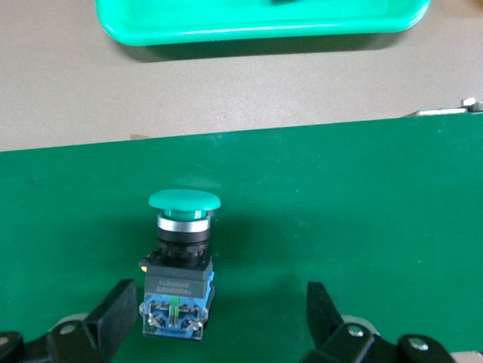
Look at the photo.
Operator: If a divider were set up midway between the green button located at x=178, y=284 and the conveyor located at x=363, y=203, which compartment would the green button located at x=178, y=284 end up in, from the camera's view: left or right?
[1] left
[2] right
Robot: 1
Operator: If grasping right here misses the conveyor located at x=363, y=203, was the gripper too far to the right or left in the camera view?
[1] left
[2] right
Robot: 1
